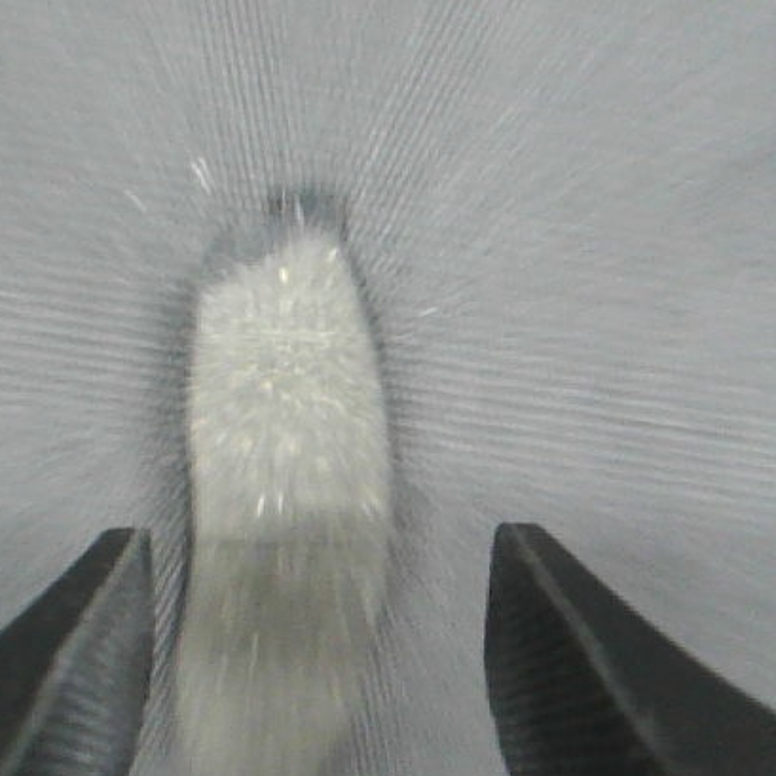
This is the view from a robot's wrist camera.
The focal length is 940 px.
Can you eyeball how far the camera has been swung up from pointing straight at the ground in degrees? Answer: Roughly 8 degrees
